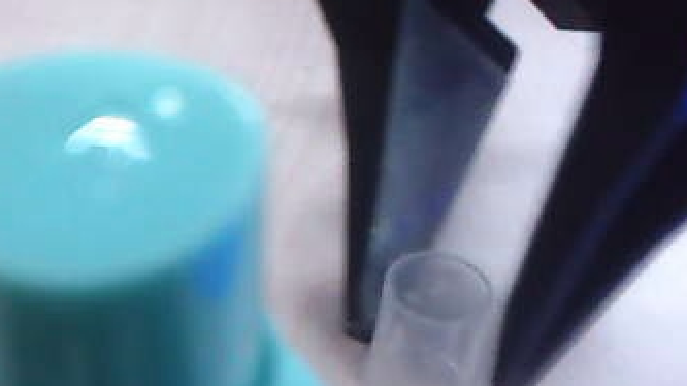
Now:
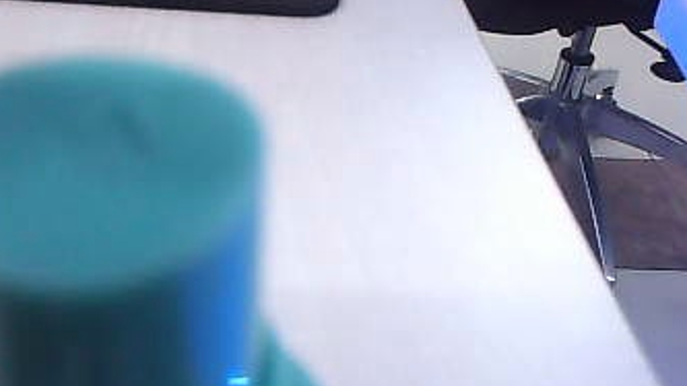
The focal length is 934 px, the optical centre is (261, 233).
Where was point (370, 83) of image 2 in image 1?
[531, 72]
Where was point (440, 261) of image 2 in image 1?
hidden
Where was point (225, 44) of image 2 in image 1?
hidden
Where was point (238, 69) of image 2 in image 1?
hidden
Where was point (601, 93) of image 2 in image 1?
out of view
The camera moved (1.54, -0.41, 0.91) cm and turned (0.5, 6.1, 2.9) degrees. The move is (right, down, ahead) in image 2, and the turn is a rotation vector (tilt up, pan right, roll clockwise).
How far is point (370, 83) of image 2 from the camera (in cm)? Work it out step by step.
Same point in image 1: (531, 72)
Lens distortion: small
Corrected for the turn = (531, 72) rotated by (-0.5, -6.1, -2.9) degrees = (418, 74)
Parallax in x = 418 − 370 = 48 px
Pixels from centre = 418 − 261 = 157 px
Depth = (focal length × move right − pixels from centre × move ahead) / parallax = (934 × 1.54 − 157 × 0.91) / 48 = (1438.36 − 142.87) / 48 = 1295.49 / 48 = 27.0 cm
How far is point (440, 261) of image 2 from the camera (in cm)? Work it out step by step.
Same point in image 1: hidden, so can't triangulate
Depth ≈ 21.3 cm
